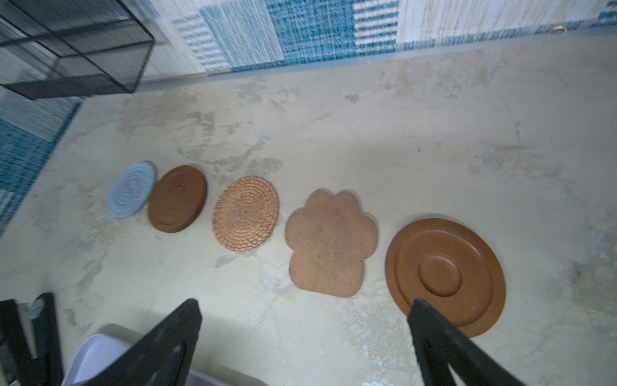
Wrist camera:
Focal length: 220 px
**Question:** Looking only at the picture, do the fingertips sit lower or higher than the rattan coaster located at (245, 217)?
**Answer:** lower

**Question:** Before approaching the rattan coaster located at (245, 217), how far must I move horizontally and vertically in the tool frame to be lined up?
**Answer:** 8.4 centimeters left, 9.0 centimeters down

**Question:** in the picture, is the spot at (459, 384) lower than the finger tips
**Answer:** yes

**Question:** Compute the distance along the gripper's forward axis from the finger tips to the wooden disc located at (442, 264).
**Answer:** roughly 10.9 centimeters

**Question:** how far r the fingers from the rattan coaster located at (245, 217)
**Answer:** roughly 24.1 centimeters

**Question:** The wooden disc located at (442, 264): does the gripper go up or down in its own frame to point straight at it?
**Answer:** down

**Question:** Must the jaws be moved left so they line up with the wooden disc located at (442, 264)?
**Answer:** no

